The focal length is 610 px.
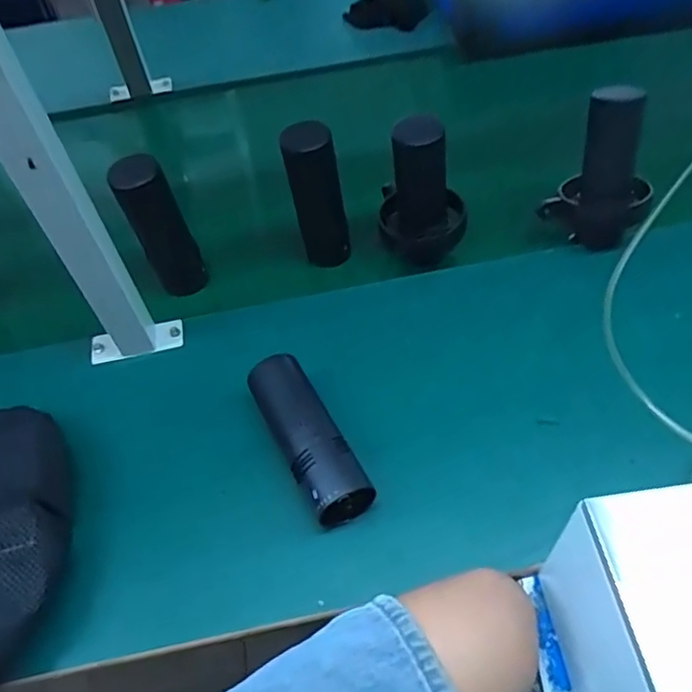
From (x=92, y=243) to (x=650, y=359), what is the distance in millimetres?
543

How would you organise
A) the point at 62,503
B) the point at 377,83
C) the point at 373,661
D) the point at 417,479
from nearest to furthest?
the point at 373,661, the point at 62,503, the point at 417,479, the point at 377,83

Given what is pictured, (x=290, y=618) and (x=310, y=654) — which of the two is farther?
(x=290, y=618)

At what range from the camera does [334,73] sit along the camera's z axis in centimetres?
107.9

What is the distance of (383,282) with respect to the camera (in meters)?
0.703

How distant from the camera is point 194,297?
720 millimetres

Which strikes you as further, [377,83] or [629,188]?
[377,83]

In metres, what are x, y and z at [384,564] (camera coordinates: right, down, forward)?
(0.033, 0.187, 0.514)

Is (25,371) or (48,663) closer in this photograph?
(48,663)

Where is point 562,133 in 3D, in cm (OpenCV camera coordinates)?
(33.9, -33.3, 96.4)

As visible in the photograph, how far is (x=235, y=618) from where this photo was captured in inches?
19.13

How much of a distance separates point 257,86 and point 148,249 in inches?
19.22

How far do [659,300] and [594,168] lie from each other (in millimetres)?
169

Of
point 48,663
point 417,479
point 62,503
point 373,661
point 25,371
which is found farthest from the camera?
point 25,371

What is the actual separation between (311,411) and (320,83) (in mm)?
757

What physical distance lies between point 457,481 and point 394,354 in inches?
6.06

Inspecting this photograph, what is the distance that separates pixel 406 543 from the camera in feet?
1.766

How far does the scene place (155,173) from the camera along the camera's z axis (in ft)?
1.974

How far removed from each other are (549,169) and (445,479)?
23.49 inches

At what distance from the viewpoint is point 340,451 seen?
0.513 metres

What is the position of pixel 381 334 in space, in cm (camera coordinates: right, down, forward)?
(3.9, -1.3, 66.9)

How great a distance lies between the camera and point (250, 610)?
490 millimetres

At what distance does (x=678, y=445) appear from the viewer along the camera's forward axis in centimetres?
51.9
